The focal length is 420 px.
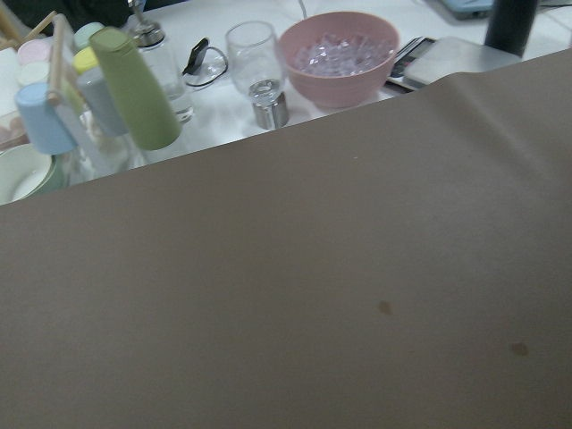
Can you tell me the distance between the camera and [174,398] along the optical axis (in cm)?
35.3

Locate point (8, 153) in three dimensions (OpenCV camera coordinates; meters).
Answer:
(-0.439, -0.100, 0.653)

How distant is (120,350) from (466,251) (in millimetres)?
340

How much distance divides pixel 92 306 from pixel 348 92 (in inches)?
17.81

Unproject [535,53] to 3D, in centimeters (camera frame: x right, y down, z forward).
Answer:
(44.0, -28.9, 73.1)

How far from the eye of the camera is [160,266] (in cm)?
43.6

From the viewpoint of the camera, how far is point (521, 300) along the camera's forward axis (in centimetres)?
36.5

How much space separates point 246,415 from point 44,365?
19.9 cm

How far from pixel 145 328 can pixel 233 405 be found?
11.6 centimetres

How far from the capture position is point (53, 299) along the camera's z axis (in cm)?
42.7

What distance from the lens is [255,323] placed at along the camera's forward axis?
1.260 ft

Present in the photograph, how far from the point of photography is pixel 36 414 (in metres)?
0.359

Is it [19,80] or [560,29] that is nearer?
[19,80]

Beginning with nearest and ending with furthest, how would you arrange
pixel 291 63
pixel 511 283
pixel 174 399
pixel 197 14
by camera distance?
pixel 174 399 → pixel 511 283 → pixel 291 63 → pixel 197 14

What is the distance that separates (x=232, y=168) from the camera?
509 millimetres

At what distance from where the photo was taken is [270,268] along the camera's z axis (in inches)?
16.44

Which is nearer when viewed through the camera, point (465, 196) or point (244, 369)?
point (244, 369)

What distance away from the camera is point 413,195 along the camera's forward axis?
45.0 cm

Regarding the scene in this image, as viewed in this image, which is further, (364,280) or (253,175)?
(253,175)

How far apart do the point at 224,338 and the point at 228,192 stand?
176mm

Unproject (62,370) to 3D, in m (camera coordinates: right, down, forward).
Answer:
(-0.206, 0.141, 0.380)

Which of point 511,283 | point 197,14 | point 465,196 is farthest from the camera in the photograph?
point 197,14

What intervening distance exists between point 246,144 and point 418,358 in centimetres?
32.4
